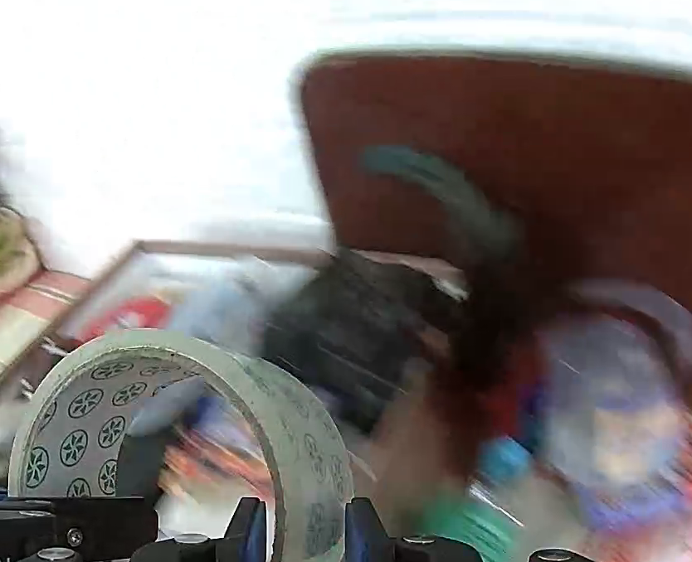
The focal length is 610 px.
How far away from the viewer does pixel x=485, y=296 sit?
Somewhere near 34 cm.
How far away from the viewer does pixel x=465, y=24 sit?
Somewhere near 33 cm.
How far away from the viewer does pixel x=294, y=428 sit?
Somewhere near 13 cm.
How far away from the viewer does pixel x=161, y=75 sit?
Somewhere near 47 cm.
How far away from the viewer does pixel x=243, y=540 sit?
Somewhere near 10 cm.
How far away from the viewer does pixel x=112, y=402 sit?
Somewhere near 16 cm.
